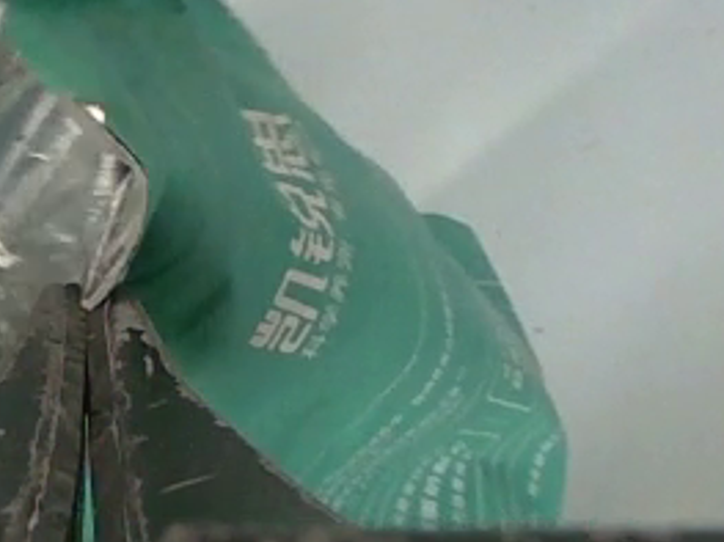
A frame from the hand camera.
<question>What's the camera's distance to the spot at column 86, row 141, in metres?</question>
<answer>0.141</answer>
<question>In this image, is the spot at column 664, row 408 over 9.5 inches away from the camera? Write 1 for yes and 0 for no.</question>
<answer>1</answer>
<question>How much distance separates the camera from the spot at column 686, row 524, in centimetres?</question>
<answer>49.1</answer>
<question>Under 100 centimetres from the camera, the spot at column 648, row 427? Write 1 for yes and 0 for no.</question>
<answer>1</answer>
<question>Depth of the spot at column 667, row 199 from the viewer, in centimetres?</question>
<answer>53.2</answer>
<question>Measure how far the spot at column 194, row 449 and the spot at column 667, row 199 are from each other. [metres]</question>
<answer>0.463</answer>
